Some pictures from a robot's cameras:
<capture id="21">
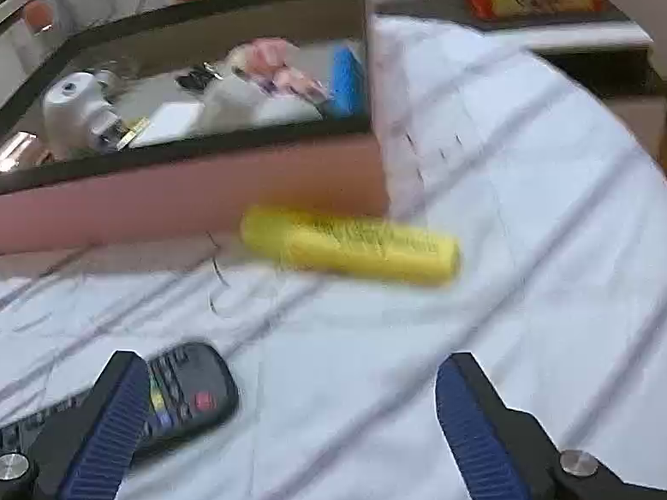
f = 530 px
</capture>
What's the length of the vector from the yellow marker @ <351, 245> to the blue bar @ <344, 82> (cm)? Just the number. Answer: 12.7
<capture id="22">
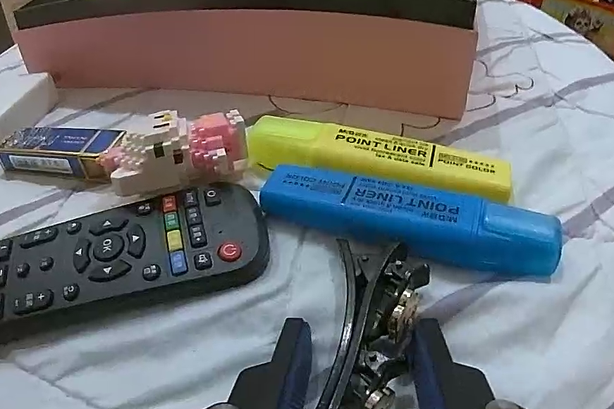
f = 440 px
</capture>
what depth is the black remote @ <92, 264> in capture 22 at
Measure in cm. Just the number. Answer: 12.1
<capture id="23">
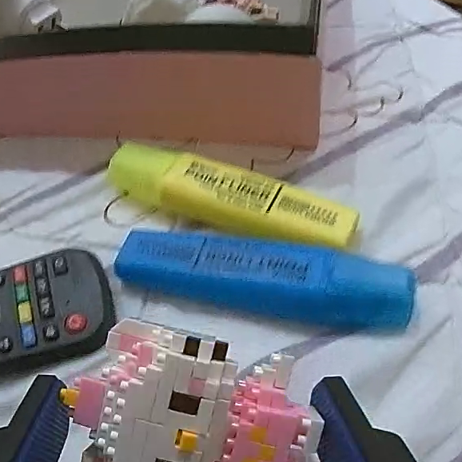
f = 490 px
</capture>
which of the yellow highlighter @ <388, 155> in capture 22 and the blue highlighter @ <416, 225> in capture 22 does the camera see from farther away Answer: yellow highlighter
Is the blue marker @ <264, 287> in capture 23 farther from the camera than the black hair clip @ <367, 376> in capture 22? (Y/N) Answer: Y
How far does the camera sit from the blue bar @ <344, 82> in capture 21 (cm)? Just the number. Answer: 31.1
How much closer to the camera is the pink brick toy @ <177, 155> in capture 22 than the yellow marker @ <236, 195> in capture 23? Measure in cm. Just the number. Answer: 3.5
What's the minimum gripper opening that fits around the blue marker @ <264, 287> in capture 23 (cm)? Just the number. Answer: 2.6
